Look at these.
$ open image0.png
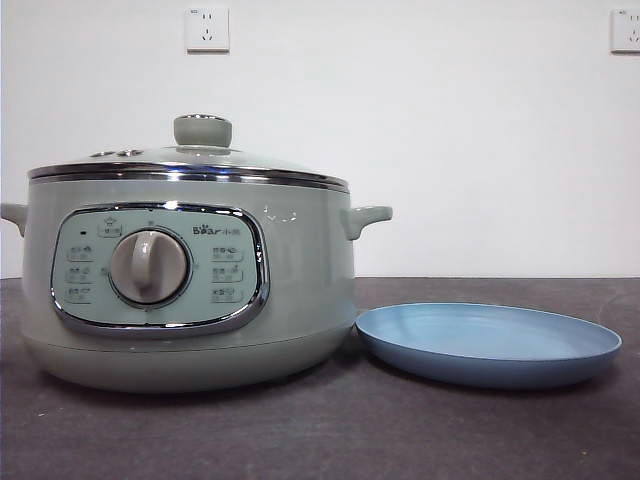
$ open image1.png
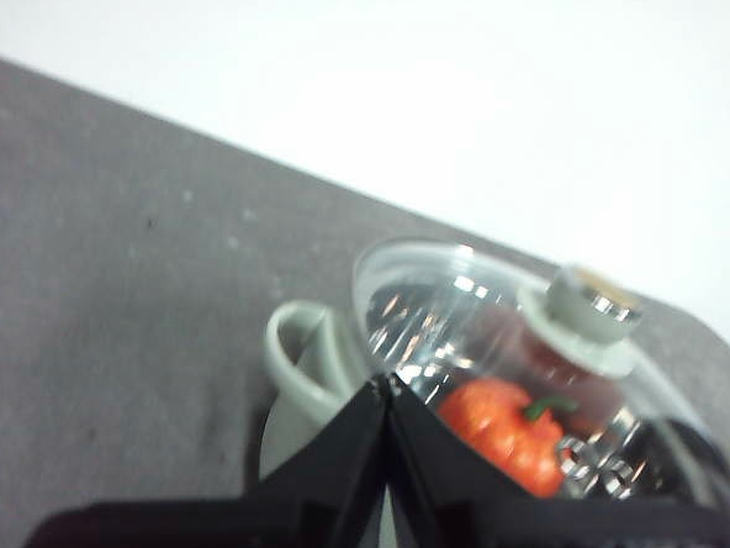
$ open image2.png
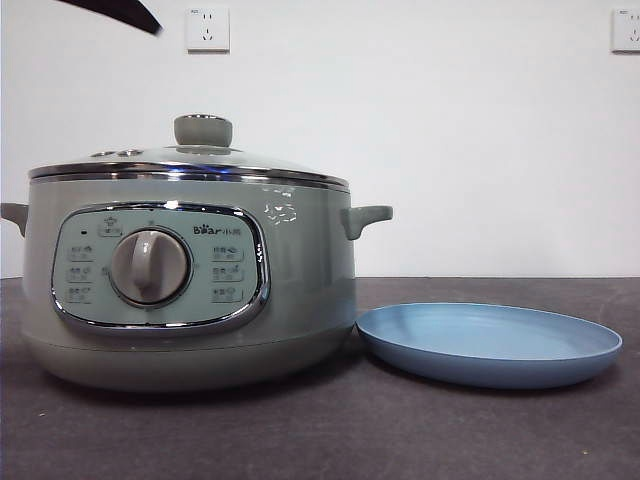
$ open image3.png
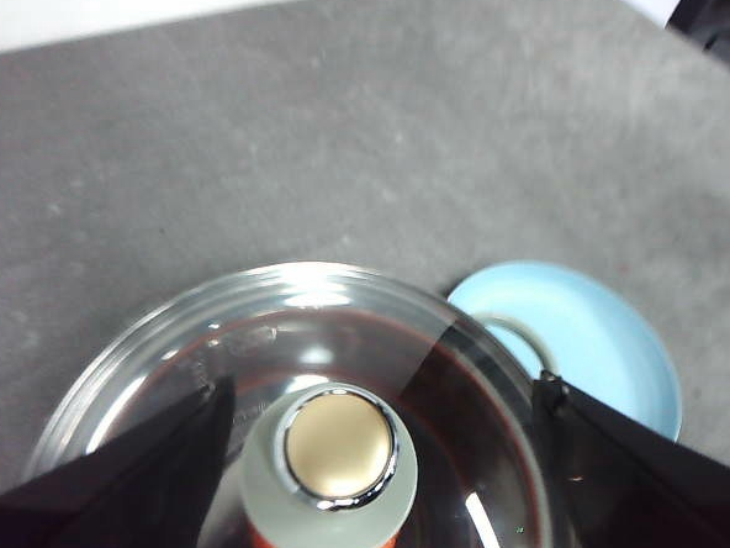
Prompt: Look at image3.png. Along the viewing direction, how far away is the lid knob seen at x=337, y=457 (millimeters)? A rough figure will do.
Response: 200 mm

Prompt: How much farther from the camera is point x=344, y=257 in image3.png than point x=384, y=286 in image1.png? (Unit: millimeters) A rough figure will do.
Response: 153 mm

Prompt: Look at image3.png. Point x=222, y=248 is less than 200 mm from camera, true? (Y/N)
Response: N

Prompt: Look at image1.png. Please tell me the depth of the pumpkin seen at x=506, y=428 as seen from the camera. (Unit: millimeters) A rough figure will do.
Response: 309 mm

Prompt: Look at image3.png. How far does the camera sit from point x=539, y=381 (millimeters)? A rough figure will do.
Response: 129 mm

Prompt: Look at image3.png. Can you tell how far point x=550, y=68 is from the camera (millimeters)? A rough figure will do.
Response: 723 mm

